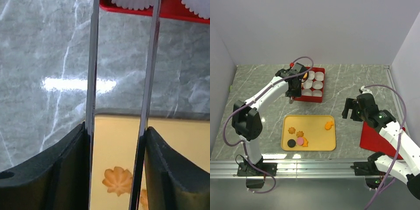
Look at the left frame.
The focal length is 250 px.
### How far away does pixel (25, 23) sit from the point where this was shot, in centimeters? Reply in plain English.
From the viewpoint of this photo, pixel (25, 23) is 27.3 cm away.

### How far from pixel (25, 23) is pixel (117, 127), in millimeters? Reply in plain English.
A string stretched from pixel (117, 127) to pixel (25, 23) would measure 154 mm.

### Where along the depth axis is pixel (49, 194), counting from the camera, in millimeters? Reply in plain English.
The z-distance from the camera to pixel (49, 194) is 75 mm.

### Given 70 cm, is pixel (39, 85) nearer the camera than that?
Yes

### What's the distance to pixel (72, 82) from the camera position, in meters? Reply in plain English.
From where the picture was taken, pixel (72, 82) is about 0.290 m away.

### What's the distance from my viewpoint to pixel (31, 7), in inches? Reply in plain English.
Pixel (31, 7) appears at a camera distance of 10.4 in.

